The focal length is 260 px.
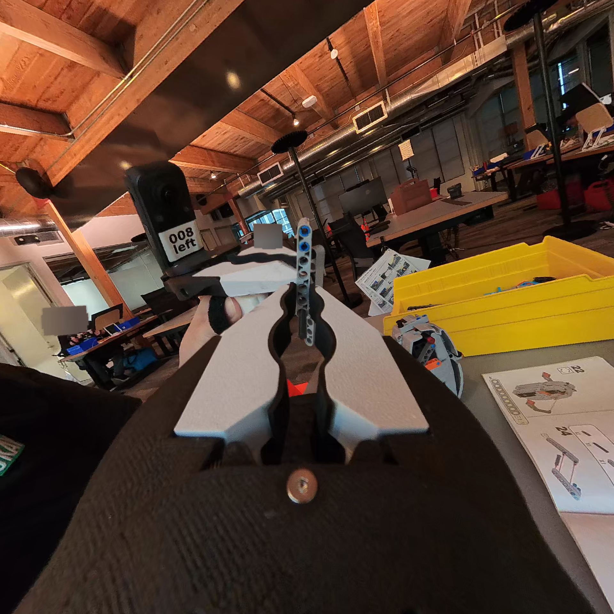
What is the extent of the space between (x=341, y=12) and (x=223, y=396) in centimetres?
313.0

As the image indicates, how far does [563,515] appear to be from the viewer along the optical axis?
0.195 m

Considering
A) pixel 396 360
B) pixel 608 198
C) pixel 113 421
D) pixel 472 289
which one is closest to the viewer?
pixel 396 360

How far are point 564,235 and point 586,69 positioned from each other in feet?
17.893

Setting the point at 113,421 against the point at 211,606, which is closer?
the point at 211,606

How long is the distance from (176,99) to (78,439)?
141.69 inches

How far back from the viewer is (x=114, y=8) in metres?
2.341

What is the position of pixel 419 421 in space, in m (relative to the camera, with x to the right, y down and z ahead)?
(0.029, 0.029, 0.066)

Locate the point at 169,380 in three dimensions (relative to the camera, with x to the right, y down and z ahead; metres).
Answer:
(-0.041, 0.022, 0.078)

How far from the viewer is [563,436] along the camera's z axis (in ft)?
0.763

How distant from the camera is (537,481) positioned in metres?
0.226

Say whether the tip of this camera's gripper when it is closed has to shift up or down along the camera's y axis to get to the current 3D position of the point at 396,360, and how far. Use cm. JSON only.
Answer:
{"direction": "down", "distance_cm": 3.1}

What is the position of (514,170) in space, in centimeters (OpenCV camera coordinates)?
(359.5, -236.6, 445.9)

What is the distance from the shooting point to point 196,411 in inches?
2.70

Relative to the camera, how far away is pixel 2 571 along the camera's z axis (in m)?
0.210

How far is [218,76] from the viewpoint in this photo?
254.2 cm

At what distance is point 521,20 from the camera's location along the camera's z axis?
2118mm

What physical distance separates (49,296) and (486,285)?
5.956m

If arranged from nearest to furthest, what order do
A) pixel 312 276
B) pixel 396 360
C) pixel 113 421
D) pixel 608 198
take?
pixel 396 360, pixel 312 276, pixel 113 421, pixel 608 198

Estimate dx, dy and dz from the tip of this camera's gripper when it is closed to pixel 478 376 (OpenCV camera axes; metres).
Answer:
(0.244, 0.111, 0.210)

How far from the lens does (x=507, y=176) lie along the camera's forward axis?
476.4cm

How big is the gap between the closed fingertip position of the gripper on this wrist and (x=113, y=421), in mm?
358

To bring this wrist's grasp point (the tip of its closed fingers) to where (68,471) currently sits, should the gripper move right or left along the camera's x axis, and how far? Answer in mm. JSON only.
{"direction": "left", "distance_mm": 257}

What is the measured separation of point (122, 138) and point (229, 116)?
6.368 ft

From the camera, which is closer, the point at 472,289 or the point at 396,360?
the point at 396,360

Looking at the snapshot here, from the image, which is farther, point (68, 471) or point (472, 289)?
point (472, 289)

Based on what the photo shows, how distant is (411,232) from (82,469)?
5.529 feet
